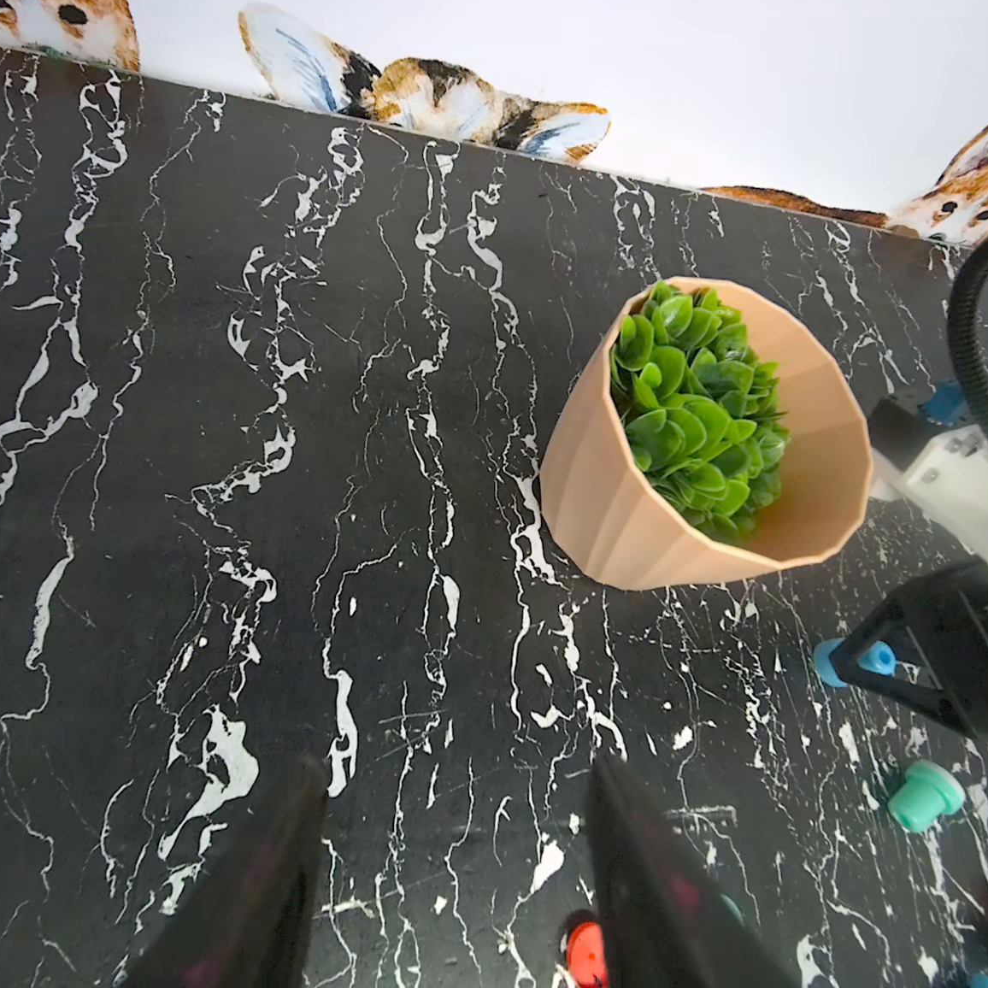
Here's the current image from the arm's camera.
Relative to where the gripper currently aims, the green plant at (693,387) lies ten centimetres right and one centimetre up.
The potted plant at (653,523) sits sixteen centimetres from the gripper's fingertips.
The green plant at (693,387) lies ahead of the gripper tips, along the gripper axis, by seventeen centimetres.
